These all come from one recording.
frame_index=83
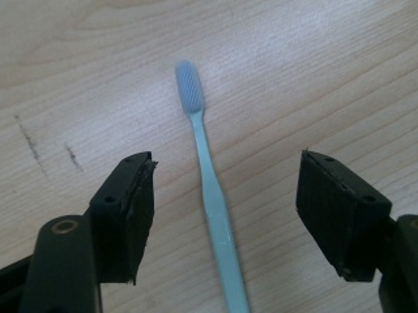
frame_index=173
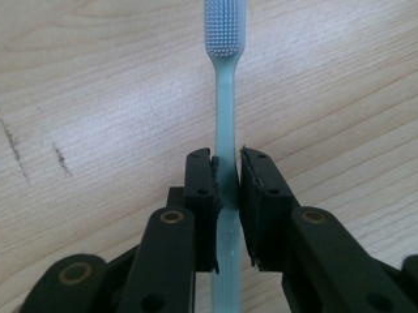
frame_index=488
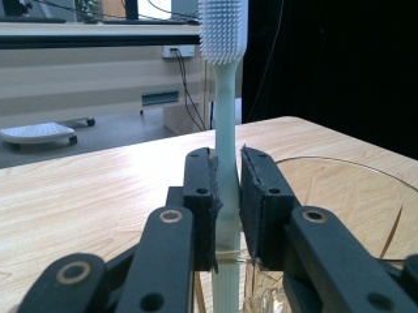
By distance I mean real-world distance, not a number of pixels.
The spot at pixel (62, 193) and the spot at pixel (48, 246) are 3.1 inches apart.
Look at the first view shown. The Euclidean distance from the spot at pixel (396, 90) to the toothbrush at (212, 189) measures 4.5 inches.
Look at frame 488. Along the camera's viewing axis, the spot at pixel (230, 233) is 3.9 inches out.
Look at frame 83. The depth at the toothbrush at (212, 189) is 6.4 inches.
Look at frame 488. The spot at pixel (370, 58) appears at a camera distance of 45.6 inches.
